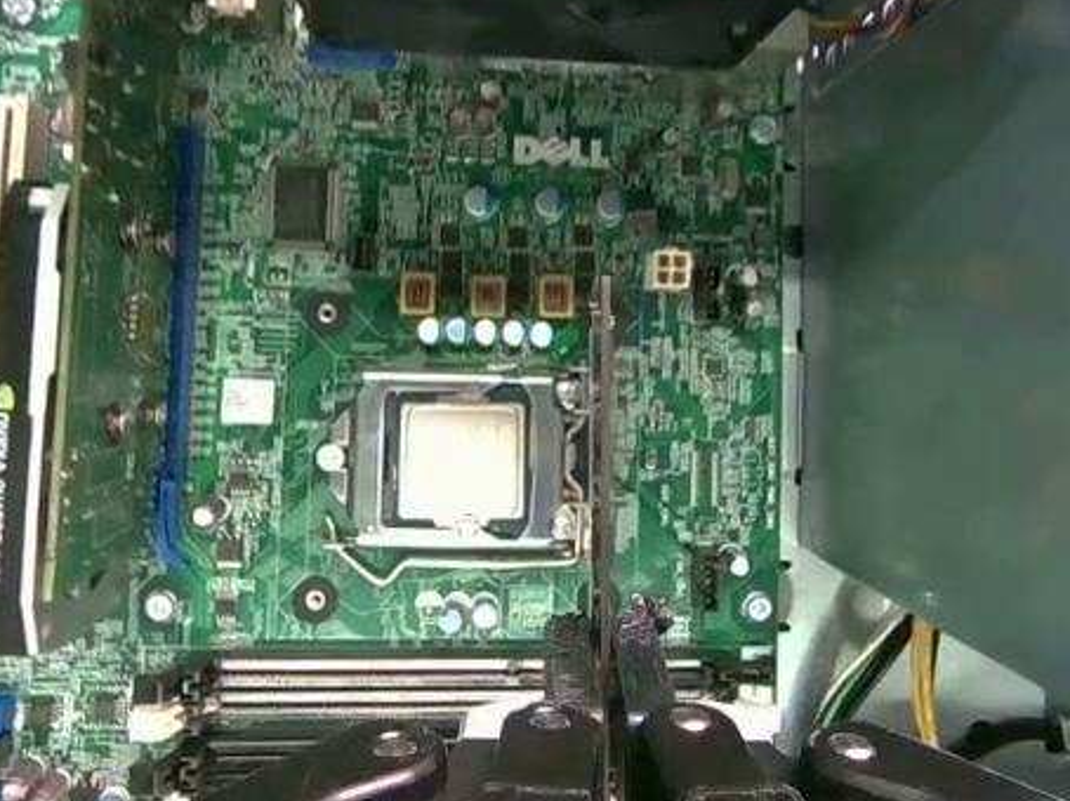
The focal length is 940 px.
**Teleop here, how wide is the CPU socket at (456,458) so I can set the jaws?
A) 24.6 cm B) 5.8 cm C) 11.9 cm**
B

**the depth at the motherboard at (288,371)?
A) 24.8 cm B) 16.7 cm**
A

